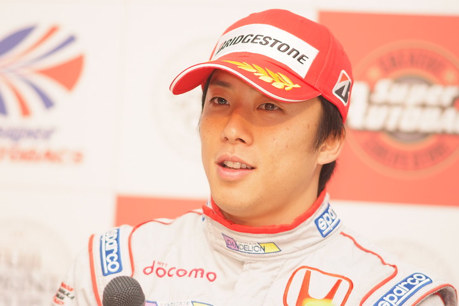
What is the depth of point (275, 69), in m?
3.919
